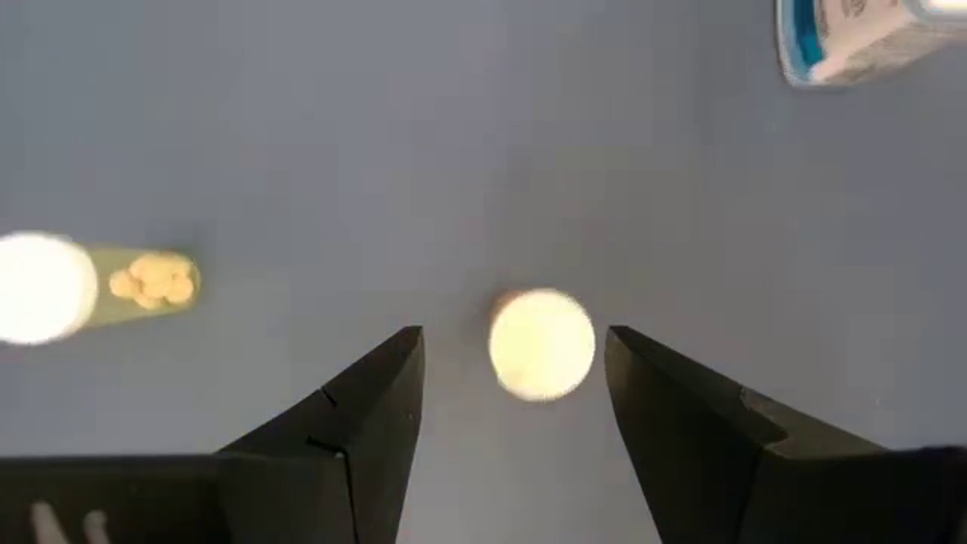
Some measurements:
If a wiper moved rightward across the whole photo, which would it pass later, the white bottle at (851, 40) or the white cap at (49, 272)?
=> the white bottle
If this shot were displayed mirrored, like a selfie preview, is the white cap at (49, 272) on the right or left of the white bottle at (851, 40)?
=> right
